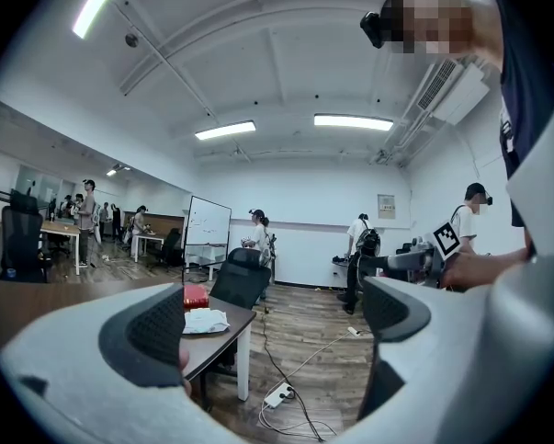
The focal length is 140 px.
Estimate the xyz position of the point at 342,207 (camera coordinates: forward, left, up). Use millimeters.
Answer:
(2982, -1482, 327)

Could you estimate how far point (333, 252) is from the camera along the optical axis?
3.00 metres

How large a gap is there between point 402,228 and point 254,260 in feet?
11.32

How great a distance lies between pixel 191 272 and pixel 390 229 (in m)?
4.97

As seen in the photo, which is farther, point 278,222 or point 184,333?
point 278,222

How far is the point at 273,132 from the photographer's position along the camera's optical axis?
274.2cm

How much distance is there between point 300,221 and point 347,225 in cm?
106.3

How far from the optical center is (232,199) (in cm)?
360.2

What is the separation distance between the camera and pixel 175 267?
325.3 cm

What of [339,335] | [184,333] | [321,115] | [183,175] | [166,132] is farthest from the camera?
[183,175]

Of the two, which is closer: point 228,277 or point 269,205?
point 228,277

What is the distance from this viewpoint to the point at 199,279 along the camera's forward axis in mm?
2803

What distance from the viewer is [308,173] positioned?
10.591 feet

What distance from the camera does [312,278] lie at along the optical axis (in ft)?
9.97

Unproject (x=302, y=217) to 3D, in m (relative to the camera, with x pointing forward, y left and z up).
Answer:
(3.160, -0.593, 0.104)

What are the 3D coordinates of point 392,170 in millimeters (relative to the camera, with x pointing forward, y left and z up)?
(2767, -2908, 1260)

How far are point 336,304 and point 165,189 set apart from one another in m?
5.94

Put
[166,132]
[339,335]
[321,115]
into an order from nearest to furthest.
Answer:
[339,335], [321,115], [166,132]

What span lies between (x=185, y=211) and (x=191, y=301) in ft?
13.63

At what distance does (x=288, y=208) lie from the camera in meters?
3.25

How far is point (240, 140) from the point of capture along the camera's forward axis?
9.962ft

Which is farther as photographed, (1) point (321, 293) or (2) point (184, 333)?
(1) point (321, 293)

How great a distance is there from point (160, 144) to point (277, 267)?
4.11m
